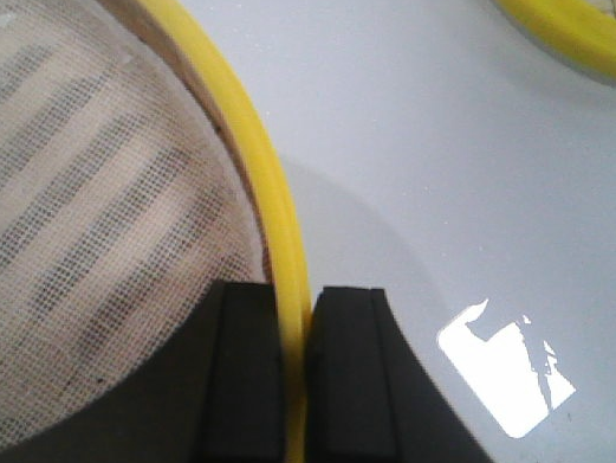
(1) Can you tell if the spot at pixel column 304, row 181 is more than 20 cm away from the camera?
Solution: yep
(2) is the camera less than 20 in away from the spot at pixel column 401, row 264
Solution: yep
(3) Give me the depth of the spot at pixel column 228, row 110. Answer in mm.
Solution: 112
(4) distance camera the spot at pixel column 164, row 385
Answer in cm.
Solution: 8.1
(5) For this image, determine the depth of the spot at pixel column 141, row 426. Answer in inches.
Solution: 2.8
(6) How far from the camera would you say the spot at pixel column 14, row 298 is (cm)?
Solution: 14.7
